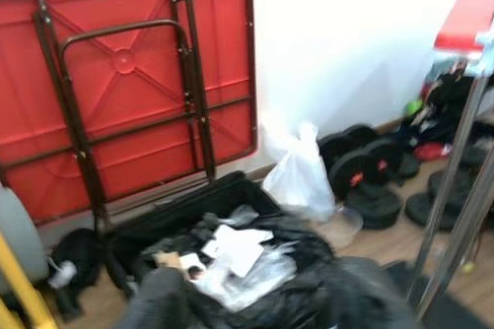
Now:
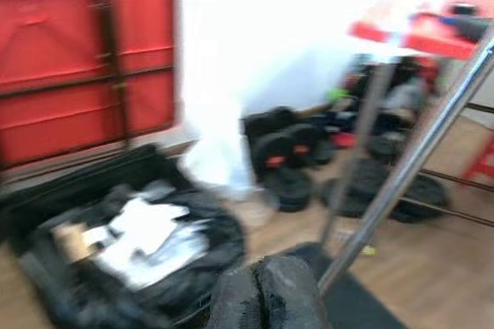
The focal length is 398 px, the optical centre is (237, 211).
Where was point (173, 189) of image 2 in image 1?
[257, 214]
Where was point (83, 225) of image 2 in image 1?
[177, 252]
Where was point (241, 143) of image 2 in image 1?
[319, 164]
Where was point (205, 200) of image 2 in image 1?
[292, 222]
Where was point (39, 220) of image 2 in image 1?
[139, 249]
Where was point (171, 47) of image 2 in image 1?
[248, 79]
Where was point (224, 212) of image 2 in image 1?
[311, 233]
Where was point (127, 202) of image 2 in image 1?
[218, 228]
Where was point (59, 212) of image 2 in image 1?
[156, 241]
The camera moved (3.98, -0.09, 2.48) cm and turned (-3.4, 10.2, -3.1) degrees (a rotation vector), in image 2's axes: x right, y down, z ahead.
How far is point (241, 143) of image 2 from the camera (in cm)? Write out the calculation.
In image 1: (319, 164)
Lens distortion: small
Corrected for the turn = (319, 164) rotated by (3.4, -10.2, 3.1) degrees = (250, 144)
Parallax in x = 250 - 241 = 9 px, too small to triangulate
Depth ≈ 137.3 cm
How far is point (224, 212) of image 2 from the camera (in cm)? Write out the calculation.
In image 1: (311, 233)
Lens distortion: small
Corrected for the turn = (311, 233) rotated by (3.4, -10.2, 3.1) degrees = (239, 211)
Parallax in x = 239 - 224 = 15 px
Pixels from centre = 239 - 237 = 2 px
Depth = (focal length * move right - pixels from centre * move ahead) / parallax = (398 * 3.98 - 2 * 2.48) / 15 = (1584.04 - 4.96) / 15 = 1579.08 / 15 = 105.3 cm
